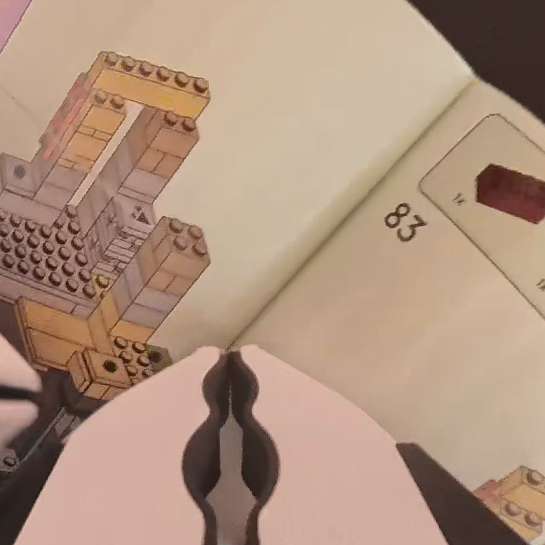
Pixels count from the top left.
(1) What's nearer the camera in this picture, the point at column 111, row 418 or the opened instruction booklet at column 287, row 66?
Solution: point at column 111, row 418
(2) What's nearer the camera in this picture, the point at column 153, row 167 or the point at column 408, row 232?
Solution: point at column 408, row 232
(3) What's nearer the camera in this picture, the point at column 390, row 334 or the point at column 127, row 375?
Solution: point at column 390, row 334
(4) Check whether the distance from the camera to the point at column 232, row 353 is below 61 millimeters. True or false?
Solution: false
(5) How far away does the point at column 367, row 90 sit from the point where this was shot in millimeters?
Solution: 138
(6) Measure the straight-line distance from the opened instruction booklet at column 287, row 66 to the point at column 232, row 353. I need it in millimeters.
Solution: 66
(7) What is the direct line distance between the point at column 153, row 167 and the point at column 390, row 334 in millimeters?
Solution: 74
